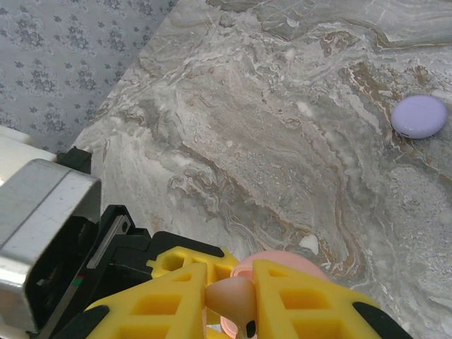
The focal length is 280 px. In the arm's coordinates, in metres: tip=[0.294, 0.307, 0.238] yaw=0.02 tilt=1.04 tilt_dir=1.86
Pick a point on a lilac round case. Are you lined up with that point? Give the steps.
Lilac round case: at (419, 116)
Spot straight below the gripper: (230, 274)
Offset right in the image ≈ 0.135 m
Offset up in the image ≈ 0.174 m
Image right, in the arm's axes = (cos(yaw), sin(yaw)) = (cos(0.02), sin(0.02)) = (1.000, 0.020)
Image up, in the arm's axes = (-sin(yaw), cos(yaw)) = (-0.020, 1.000)
Move = offset right × image right + offset up × image up = 0.135 × (1.000, 0.020) + 0.174 × (-0.020, 1.000) = (0.132, 0.177) m
New position = tip + move = (0.294, 0.307) + (0.132, 0.177) = (0.426, 0.484) m
Length of the move = √(0.132² + 0.177²) = 0.221 m
Lined up (within 0.02 m)? 0.221 ≥ 0.02, so no
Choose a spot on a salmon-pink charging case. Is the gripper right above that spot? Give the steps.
Salmon-pink charging case: at (289, 259)
Spot straight below the gripper: (230, 274)
Offset right in the image ≈ 0.012 m
Offset up in the image ≈ 0.012 m
Image right, in the arm's axes = (cos(yaw), sin(yaw)) = (cos(0.02), sin(0.02)) = (1.000, 0.020)
Image up, in the arm's axes = (-sin(yaw), cos(yaw)) = (-0.020, 1.000)
Move = offset right × image right + offset up × image up = 0.012 × (1.000, 0.020) + 0.012 × (-0.020, 1.000) = (0.012, 0.012) m
New position = tip + move = (0.294, 0.307) + (0.012, 0.012) = (0.306, 0.319) m
Length of the move = √(0.012² + 0.012²) = 0.017 m
Lined up (within 0.02 m)? 0.017 < 0.02, so yes
